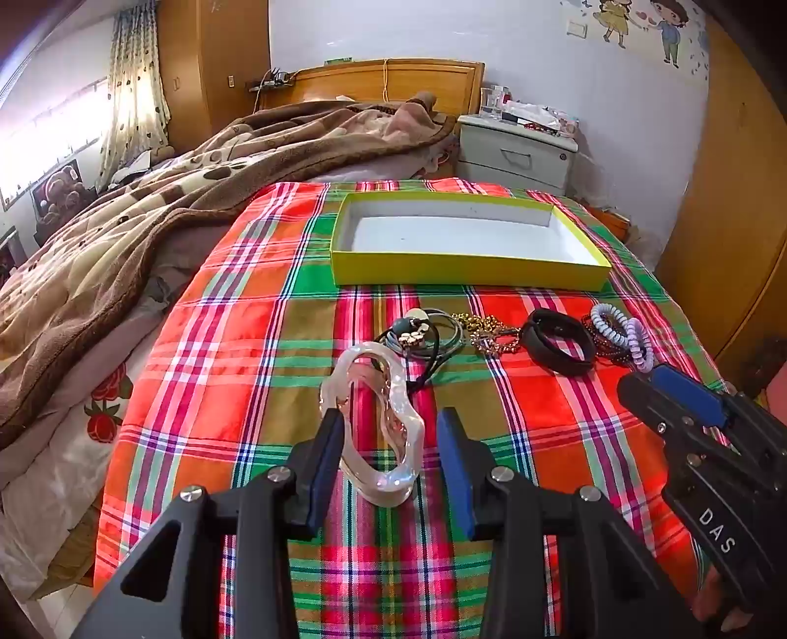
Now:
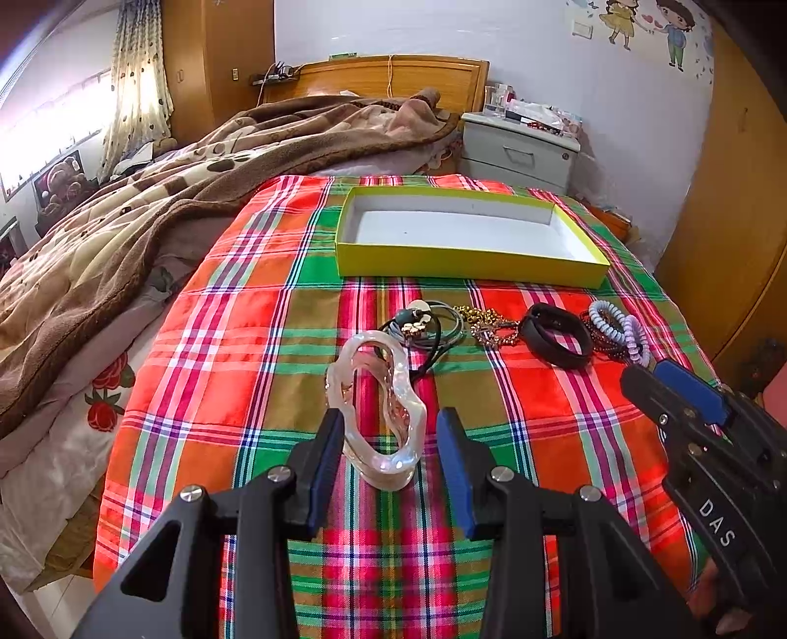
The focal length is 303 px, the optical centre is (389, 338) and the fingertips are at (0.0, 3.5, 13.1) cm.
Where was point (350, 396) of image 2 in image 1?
[346, 410]
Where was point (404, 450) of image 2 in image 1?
[402, 467]
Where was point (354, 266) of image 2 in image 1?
[350, 274]
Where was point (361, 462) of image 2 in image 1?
[358, 479]
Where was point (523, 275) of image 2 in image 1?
[523, 280]
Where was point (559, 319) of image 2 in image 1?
[560, 324]
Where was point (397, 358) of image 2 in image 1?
[394, 370]
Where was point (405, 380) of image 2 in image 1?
[402, 393]
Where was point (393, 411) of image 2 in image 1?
[391, 425]
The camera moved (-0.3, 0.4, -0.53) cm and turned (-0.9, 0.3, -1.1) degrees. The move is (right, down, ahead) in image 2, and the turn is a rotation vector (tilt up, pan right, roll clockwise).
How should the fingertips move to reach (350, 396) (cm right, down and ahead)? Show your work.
Match in image 1: (346, 410)
Lens distortion: small
Corrected for the turn = (346, 410) rotated by (0.9, -0.3, 1.1) degrees = (343, 404)
Shift in y = 404 - 396 = 8 px, too small to triangulate
Depth by eye ~ 16.8 cm
Right of the camera = (x - centre x) * depth / focal length = (350 - 389) * 16.8 / 303 = -2.2 cm
Down from the camera = (y - centre y) * depth / focal length = (396 - 338) * 16.8 / 303 = 3.2 cm
From the fingertips = (right, down, depth) - fingertips = (-2.2, 3.2, 16.8) - (0.0, 3.5, 13.1) = (-2.2, -0.3, 3.7) cm
Is that point where the fingertips would close? no
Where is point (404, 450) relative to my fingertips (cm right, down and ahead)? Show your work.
Match in image 1: (402, 467)
Lens distortion: too large to triangulate
Depth by eye ~ 13.0 cm
Right of the camera ~ 0.7 cm
Down from the camera ~ 5.1 cm
From the fingertips = (right, down, depth) - fingertips = (0.7, 5.1, 13.0) - (0.0, 3.5, 13.1) = (0.7, 1.6, -0.1) cm
Is that point where the fingertips would close? maybe
